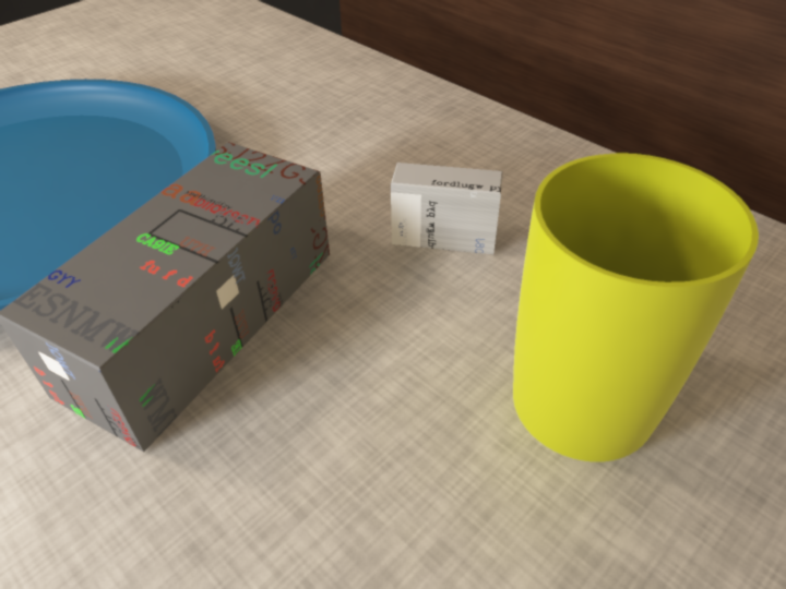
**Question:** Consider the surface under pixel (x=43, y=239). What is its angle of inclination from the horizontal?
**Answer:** 0 degrees.

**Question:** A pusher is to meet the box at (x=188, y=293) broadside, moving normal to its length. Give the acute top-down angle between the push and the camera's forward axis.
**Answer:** 61 degrees.

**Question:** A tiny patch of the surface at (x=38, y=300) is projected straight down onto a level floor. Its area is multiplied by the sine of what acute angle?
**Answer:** 90 degrees.

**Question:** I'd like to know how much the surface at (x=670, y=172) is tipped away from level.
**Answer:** 90 degrees.

